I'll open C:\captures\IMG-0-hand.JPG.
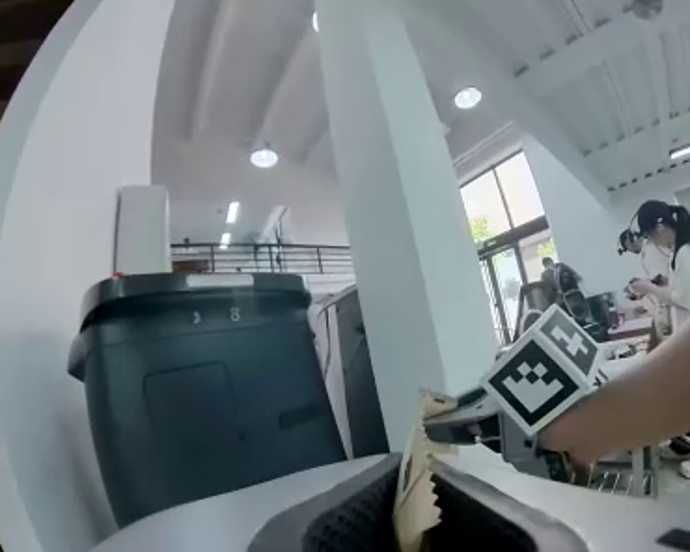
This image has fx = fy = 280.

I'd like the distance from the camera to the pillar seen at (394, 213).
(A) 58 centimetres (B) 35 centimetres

(A) 58 centimetres

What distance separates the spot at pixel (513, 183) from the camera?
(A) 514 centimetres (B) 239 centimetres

(A) 514 centimetres

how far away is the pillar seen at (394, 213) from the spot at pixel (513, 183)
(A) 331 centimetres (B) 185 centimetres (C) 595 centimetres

(C) 595 centimetres

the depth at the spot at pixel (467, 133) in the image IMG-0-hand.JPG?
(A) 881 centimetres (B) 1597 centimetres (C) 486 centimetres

(C) 486 centimetres

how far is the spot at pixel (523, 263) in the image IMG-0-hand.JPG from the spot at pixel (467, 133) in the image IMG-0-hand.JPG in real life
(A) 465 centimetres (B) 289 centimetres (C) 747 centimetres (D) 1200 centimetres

(B) 289 centimetres

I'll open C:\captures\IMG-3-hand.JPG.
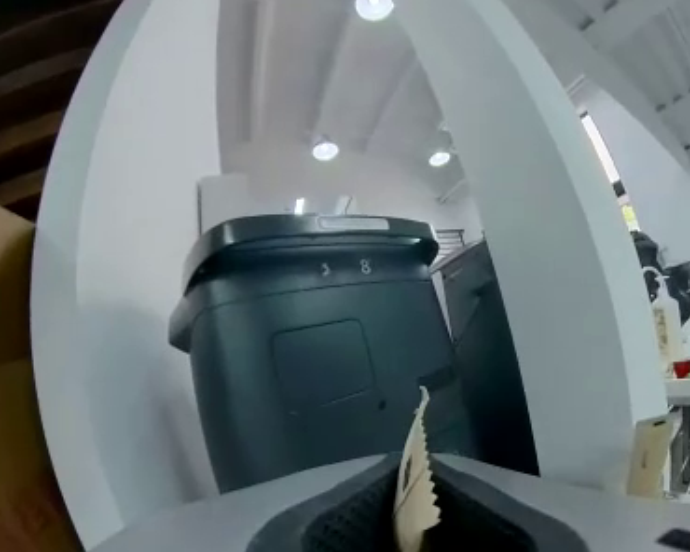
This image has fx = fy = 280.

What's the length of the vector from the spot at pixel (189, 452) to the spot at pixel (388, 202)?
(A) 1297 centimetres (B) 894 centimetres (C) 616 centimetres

(C) 616 centimetres

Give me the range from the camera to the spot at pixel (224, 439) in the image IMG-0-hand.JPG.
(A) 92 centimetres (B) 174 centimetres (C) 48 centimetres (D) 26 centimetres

(C) 48 centimetres

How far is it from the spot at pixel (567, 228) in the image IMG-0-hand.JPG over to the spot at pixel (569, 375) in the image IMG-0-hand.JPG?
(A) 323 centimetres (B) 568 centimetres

(B) 568 centimetres

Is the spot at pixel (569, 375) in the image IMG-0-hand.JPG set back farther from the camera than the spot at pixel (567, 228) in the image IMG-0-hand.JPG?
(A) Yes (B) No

(B) No

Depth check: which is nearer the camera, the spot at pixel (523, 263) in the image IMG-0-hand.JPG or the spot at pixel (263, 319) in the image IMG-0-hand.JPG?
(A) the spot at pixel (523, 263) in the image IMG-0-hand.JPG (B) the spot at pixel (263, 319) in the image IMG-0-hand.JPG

(B) the spot at pixel (263, 319) in the image IMG-0-hand.JPG

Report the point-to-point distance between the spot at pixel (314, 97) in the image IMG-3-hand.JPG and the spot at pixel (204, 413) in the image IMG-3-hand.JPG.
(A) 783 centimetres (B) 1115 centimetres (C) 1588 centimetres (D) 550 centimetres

(D) 550 centimetres

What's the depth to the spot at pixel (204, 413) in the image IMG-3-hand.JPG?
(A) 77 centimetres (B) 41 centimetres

(B) 41 centimetres

